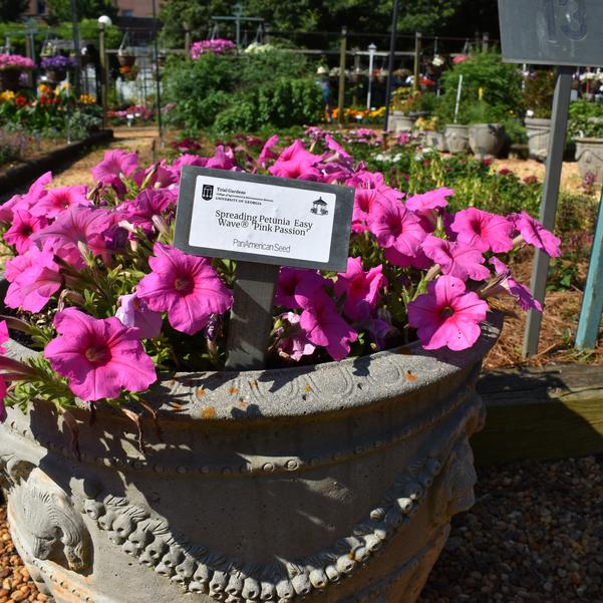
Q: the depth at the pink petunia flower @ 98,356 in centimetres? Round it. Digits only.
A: 75
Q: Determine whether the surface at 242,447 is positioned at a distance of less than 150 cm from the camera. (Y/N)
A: Y.
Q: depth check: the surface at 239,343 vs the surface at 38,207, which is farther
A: surface at 38,207
